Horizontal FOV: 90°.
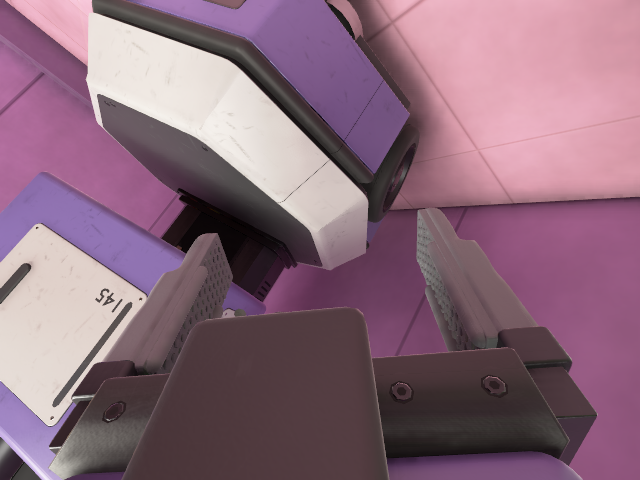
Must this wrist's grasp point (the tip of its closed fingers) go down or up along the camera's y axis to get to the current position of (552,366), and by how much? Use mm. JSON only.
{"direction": "down", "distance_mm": 27}

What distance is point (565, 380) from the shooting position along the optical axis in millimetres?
71

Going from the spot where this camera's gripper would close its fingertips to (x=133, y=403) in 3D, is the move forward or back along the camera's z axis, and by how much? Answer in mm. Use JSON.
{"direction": "back", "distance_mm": 88}

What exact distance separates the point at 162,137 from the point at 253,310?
9.90 inches

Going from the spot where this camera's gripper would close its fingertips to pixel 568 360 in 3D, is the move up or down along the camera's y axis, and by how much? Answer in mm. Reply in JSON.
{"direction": "down", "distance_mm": 25}

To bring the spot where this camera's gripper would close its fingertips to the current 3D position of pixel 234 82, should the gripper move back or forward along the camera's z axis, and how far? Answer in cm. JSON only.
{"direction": "forward", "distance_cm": 14.9}

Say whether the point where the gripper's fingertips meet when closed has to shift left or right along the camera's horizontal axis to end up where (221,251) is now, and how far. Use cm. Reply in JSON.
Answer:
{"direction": "left", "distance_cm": 4.8}

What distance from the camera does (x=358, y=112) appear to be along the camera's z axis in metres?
0.373

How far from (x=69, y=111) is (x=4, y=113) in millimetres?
168

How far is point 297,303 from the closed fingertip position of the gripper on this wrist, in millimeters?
709

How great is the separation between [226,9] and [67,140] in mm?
1100

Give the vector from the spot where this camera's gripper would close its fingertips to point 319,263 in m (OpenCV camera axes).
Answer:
(0.000, 0.037, 0.387)

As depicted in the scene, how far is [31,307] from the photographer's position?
35.9 centimetres

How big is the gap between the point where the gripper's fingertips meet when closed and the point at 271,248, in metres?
0.408

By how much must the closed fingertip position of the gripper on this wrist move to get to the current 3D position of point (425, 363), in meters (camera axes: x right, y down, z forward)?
(0.023, 0.024, -0.090)

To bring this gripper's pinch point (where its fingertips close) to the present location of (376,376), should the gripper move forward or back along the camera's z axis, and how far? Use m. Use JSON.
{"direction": "back", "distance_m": 0.091}

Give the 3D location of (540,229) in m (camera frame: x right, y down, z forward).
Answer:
(0.331, -0.016, 0.482)

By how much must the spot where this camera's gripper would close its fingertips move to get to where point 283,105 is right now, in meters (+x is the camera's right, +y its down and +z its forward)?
(-0.038, -0.143, 0.177)

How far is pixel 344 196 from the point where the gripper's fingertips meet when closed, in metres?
0.235

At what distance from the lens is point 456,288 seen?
0.101m
